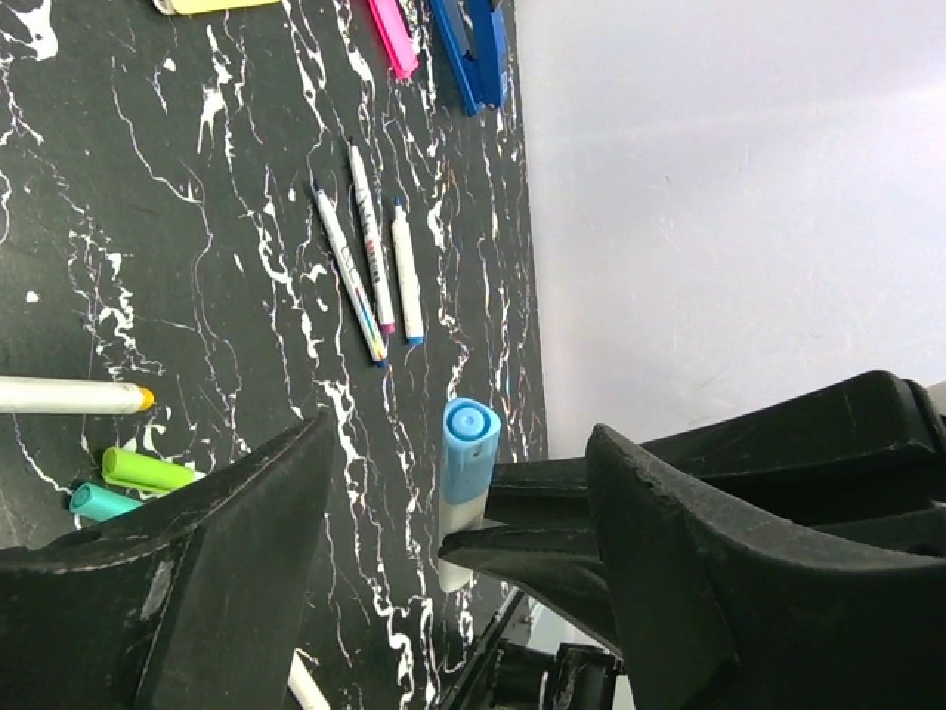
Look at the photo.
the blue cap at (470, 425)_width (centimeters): 1.1
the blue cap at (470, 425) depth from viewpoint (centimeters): 12.0
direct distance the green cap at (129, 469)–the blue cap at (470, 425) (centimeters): 18.9
